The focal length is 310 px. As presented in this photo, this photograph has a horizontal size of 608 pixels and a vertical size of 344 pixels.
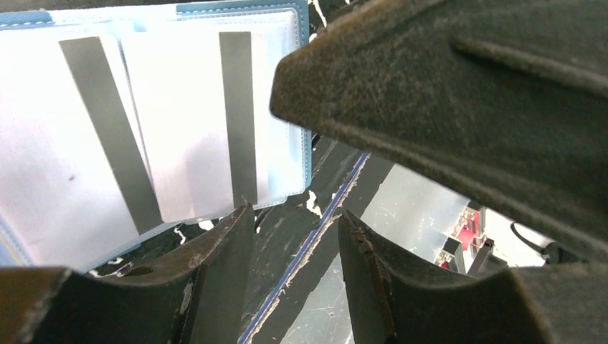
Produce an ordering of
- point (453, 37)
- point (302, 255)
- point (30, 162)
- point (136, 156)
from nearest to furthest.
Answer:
point (453, 37) → point (30, 162) → point (136, 156) → point (302, 255)

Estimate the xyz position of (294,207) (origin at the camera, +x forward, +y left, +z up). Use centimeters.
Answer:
(23.9, 0.3, -2.5)

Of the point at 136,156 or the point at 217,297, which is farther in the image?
the point at 136,156

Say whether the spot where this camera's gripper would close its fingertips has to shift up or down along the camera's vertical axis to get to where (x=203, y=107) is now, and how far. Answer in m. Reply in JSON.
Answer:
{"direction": "up", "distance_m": 0.046}

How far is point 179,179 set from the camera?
0.14 metres

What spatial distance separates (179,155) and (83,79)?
4.4cm

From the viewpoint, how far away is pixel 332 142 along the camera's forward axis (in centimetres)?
24.6

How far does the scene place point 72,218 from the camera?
0.12 metres

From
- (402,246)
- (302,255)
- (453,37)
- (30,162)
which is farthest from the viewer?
(402,246)

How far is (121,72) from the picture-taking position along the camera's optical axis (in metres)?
0.12

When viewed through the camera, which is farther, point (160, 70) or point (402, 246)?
point (402, 246)

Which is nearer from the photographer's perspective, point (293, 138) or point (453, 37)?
point (453, 37)

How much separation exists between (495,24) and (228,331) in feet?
0.34

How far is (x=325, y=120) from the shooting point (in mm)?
63

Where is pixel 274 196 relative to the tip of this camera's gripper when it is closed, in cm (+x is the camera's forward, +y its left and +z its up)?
(2.3, 1.1, 0.6)

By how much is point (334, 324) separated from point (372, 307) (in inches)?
12.80

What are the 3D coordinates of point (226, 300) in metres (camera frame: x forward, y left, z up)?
(0.096, 0.022, -0.039)

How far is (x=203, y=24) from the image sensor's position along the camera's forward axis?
0.394 feet

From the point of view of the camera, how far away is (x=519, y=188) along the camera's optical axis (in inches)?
2.25

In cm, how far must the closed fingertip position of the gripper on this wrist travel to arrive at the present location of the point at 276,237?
9.4

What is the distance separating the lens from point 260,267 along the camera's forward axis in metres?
0.24

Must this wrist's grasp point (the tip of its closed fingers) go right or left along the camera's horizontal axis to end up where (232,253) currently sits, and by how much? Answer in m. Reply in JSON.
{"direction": "left", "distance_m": 0.020}

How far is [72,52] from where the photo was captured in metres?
0.10

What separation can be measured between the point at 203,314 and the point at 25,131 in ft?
0.29

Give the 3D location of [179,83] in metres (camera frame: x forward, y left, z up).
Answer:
(0.122, 0.047, 0.036)

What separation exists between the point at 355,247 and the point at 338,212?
0.18 meters
